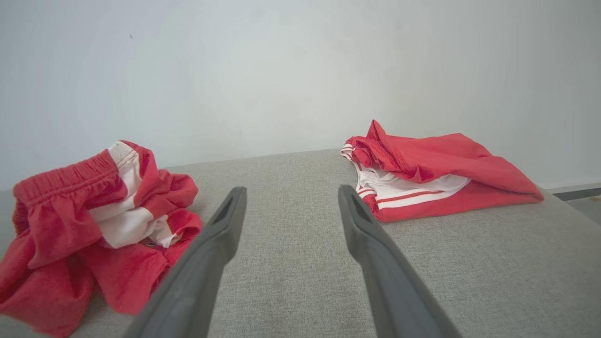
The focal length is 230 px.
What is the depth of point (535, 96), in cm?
57.3
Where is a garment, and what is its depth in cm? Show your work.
Pixel: (105, 203)
Opposite edges: (65, 167), (124, 312)
Size in pixels = √((124 - 65)² + (312 - 167)²) = 157 px
True size ≈ 12.3 cm
Distance = focal length · true size / size in pixels = 230 · 12.3 / 157 = 18.0 cm
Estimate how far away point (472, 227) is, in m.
0.24
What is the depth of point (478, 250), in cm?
22.0
